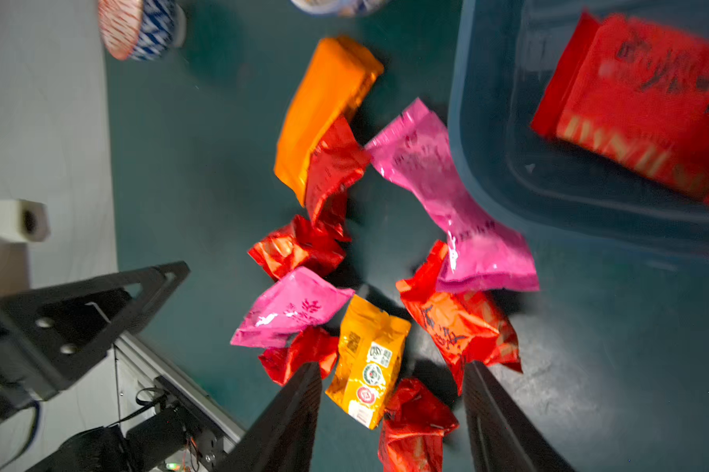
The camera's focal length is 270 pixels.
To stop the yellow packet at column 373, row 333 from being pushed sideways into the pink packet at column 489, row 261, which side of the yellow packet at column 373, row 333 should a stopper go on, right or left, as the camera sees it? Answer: right
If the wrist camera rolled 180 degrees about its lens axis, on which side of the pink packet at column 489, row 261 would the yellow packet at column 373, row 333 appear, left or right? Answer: right
